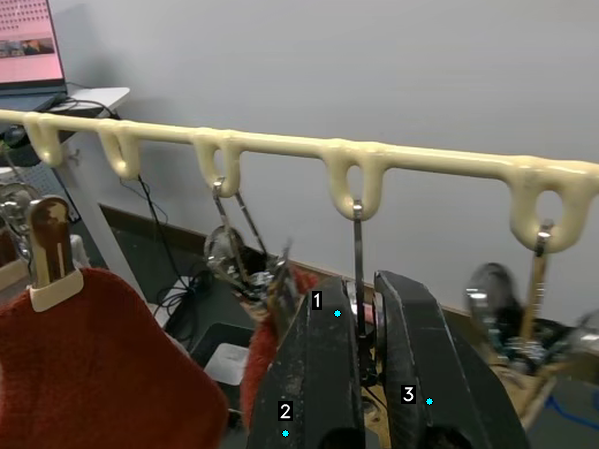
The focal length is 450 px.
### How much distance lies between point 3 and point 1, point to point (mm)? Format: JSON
{"result_mm": 23}

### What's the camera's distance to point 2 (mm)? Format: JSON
{"result_mm": 60}

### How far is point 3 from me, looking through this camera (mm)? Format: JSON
{"result_mm": 61}

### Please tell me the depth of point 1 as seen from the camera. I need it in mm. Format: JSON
{"result_mm": 78}

